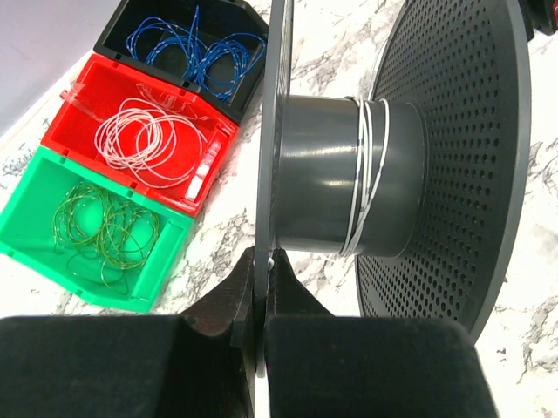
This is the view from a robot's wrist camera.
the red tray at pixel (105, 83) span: 18.9 cm.
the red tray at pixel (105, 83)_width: 11.9 cm.
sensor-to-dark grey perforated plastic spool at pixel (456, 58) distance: 12.4 cm.
